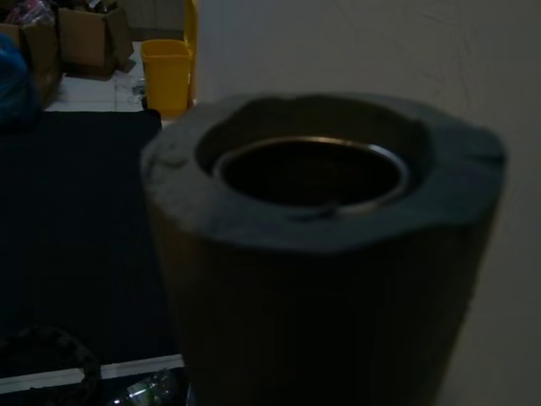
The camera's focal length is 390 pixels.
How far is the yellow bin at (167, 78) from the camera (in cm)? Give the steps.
Actual size ~ 17.3 cm
Edge pixels: (146, 78), (189, 78)
Size in pixels = 189 - 146 = 43 px
Depth = focal length * actual size / size in pixels = 390 * 17.3 / 43 = 156.9 cm
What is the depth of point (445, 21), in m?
0.352
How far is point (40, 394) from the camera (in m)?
0.754
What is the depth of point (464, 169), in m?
0.119
